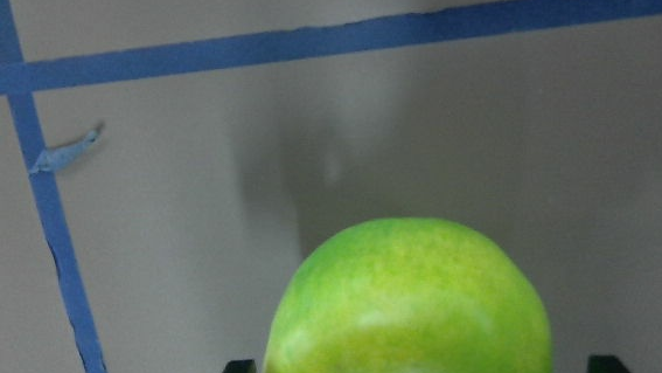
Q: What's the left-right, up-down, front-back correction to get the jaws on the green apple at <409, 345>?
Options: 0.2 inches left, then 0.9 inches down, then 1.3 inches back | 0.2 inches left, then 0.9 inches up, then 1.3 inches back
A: 0.2 inches left, then 0.9 inches up, then 1.3 inches back
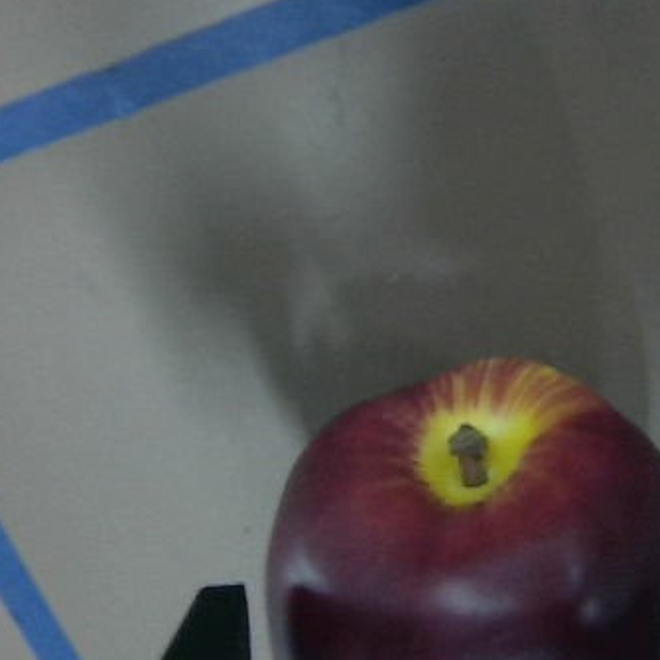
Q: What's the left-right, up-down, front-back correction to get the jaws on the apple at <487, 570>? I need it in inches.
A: 0.3 inches left, then 0.5 inches up, then 0.7 inches back.
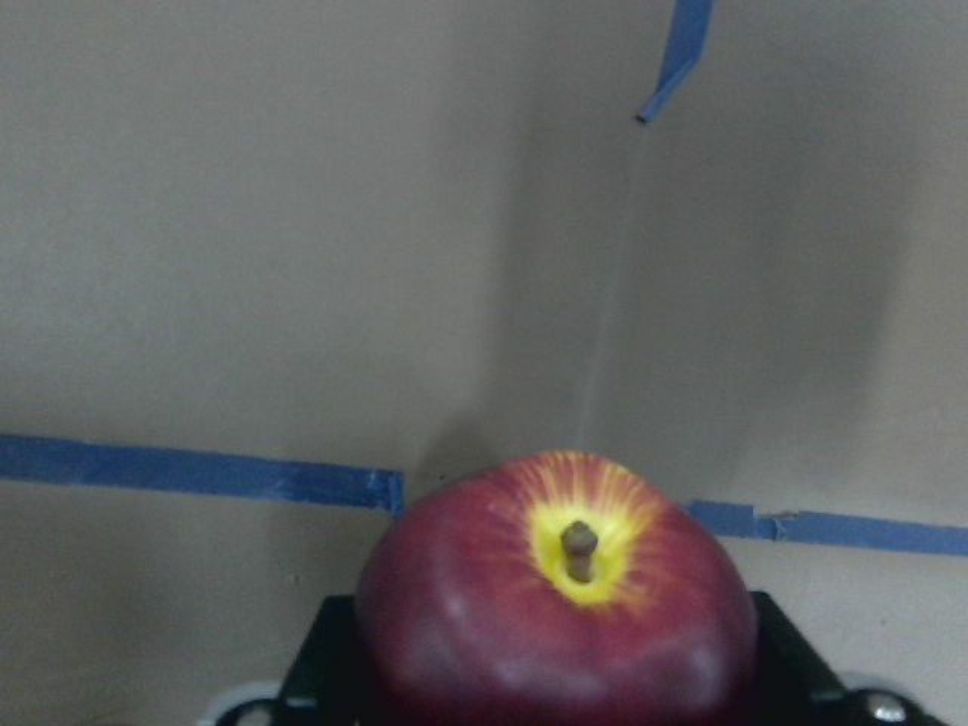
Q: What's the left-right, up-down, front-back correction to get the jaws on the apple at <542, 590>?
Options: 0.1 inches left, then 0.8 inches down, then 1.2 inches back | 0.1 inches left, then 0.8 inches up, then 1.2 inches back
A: 0.1 inches left, then 0.8 inches up, then 1.2 inches back
